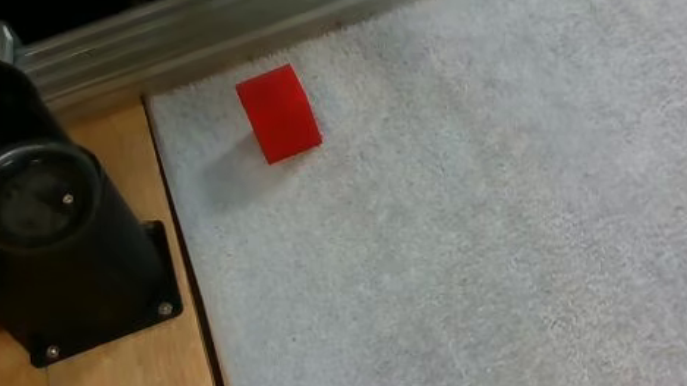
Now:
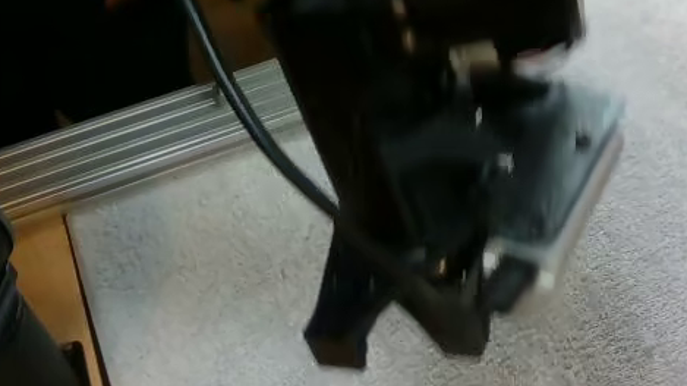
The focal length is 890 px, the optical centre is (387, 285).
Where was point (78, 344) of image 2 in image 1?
[159, 223]
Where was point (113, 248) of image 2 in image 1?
[190, 129]
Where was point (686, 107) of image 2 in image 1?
out of view
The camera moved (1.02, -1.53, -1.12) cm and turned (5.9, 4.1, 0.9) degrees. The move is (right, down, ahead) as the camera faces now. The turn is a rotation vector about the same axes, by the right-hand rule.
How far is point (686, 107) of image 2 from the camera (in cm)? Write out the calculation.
In image 1: out of view, so can't triangulate
Depth ~ 64.4 cm
